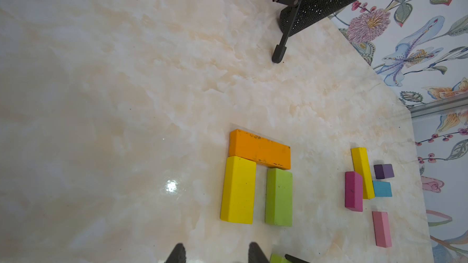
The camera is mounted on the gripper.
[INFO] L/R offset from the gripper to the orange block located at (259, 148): 4.7 cm right.
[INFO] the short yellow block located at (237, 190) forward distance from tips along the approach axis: 7.8 cm.
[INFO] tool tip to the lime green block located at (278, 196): 12.6 cm.
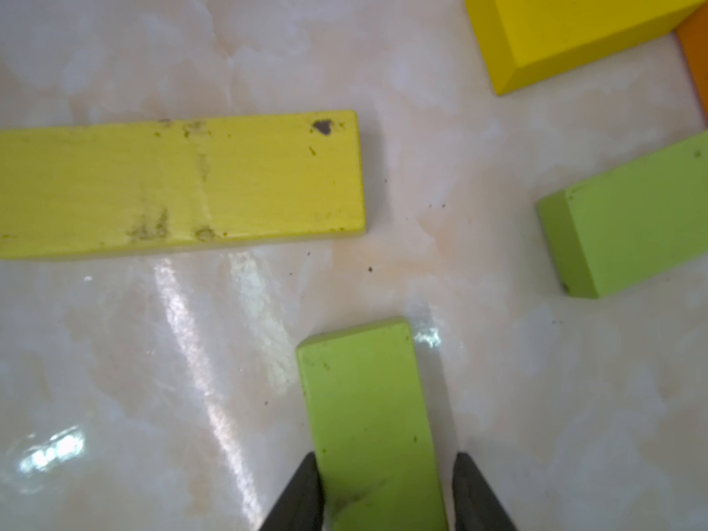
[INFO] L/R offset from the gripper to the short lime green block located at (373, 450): 0.6 cm left.
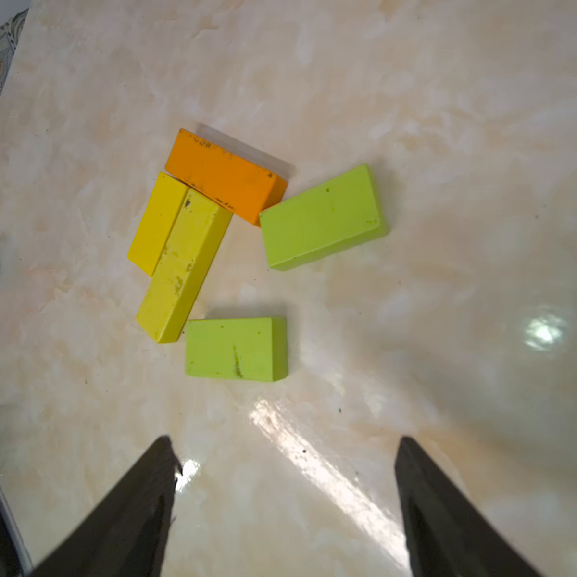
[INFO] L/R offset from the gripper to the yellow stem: 6.7 cm left.
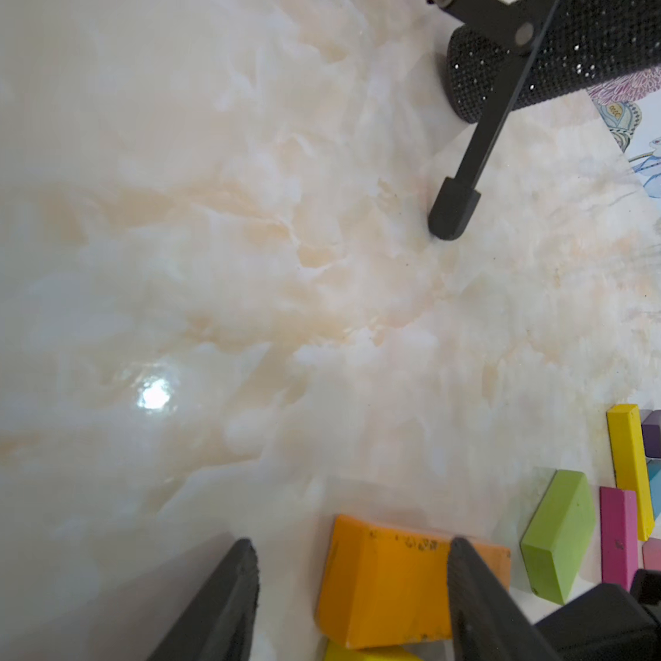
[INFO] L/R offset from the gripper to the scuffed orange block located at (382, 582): 0.7 cm right.
